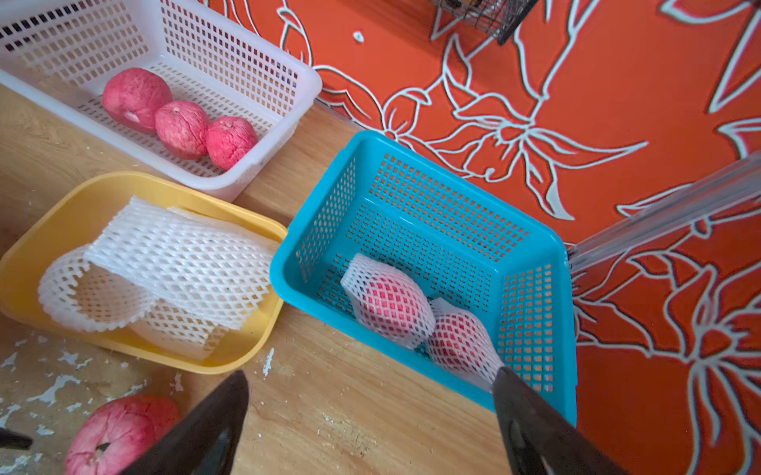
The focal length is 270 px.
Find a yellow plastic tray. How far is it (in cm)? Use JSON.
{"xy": [69, 226], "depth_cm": 28.5}
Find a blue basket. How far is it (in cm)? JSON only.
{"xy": [387, 206], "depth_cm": 46.0}
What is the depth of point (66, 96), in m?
0.39
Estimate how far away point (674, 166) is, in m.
0.40
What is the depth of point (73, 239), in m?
0.29
